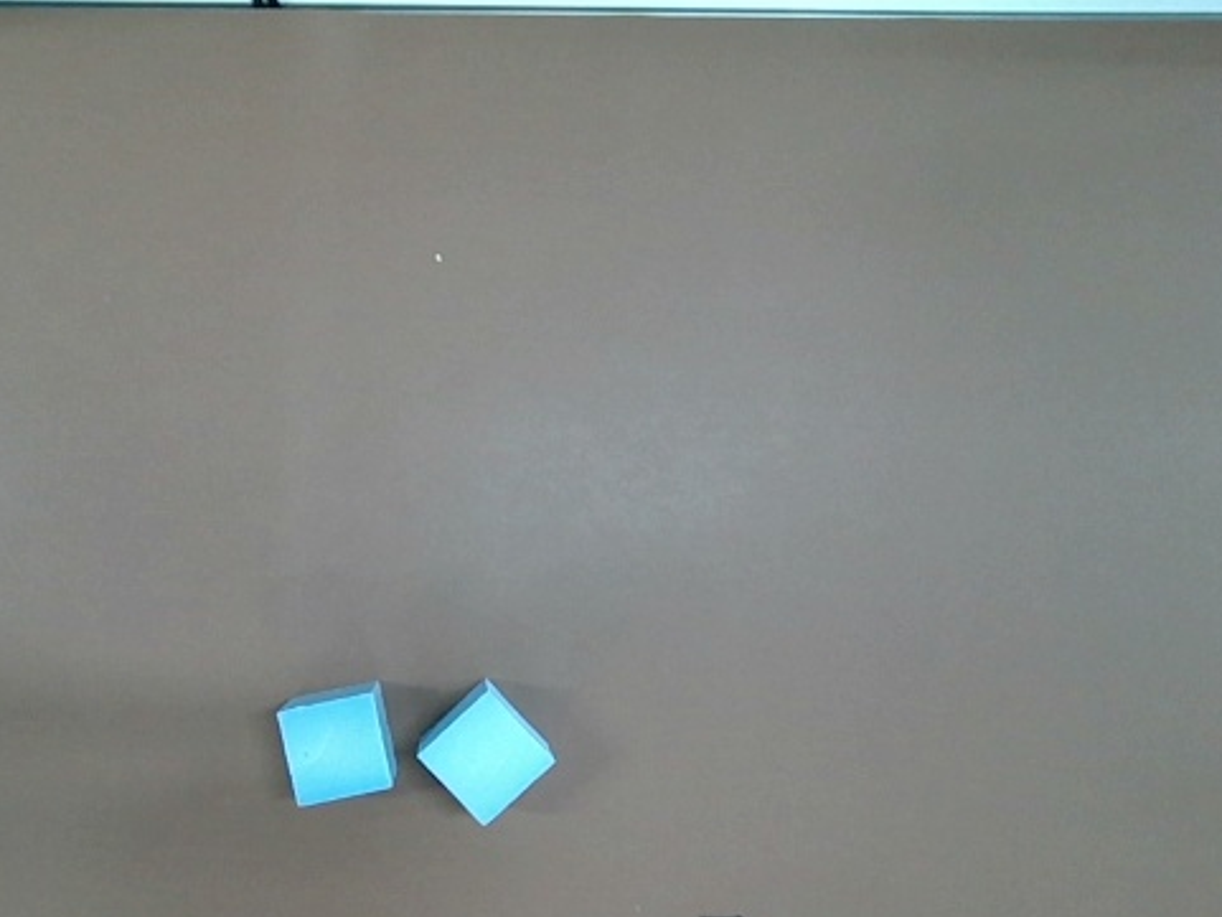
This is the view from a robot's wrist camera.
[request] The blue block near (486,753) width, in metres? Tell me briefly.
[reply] Width-wise, the blue block near (486,753) comes in at 0.06 m.
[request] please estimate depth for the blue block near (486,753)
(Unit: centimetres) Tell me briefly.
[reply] The camera is separated from the blue block near (486,753) by 60 cm.
